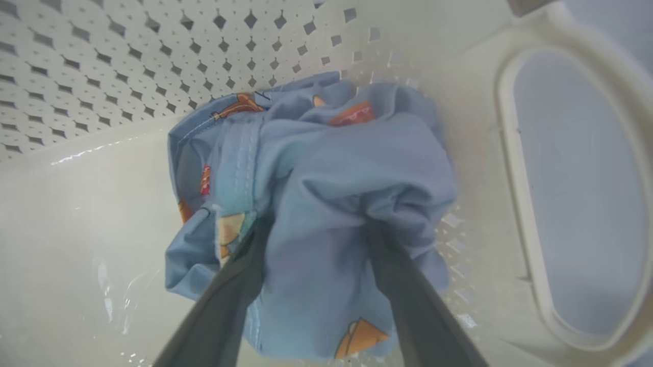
Q: Give me the depth of the spot at column 117, row 293.
A: 16.5 cm, roughly.
Q: Estimate depth: the spot at column 51, row 288.
A: About 15.5 cm.
Q: What's the camera's distance to the spot at column 157, row 300?
A: Roughly 17.1 cm from the viewpoint.
Q: What's the depth of the spot at column 128, row 326 in this frame?
A: Looks like 16.6 cm.
Q: What distance separates the spot at column 100, row 245 from the camera?
A: Estimated at 16.4 cm.
